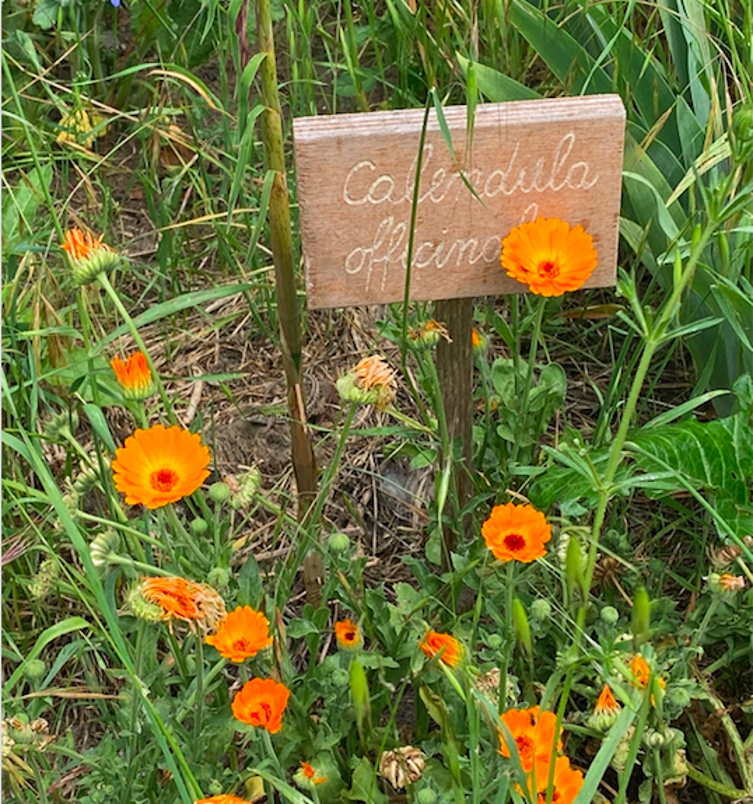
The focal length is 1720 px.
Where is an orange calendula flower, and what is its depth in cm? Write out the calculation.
Position in the image: (160, 465)
Edge pixels: (115, 481), (207, 450)
Span in the image = sqrt((207 - 115)**2 + (481 - 450)**2) = 97 px
True span ~ 5.3 cm
Distance = focal length * true span / span in the image = 1720 * 5.3 / 97 = 94.0 cm
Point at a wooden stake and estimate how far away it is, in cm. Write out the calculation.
Position in the image: (456, 402)
Edge pixels: (451, 567), (456, 299)
Span in the image = sqrt((456 - 451)**2 + (567 - 299)**2) = 268 px
True span ~ 16.7 cm
Distance = focal length * true span / span in the image = 1720 * 16.7 / 268 = 107.2 cm
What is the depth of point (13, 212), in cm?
132.6
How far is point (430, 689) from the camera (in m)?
1.007
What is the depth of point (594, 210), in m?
0.998
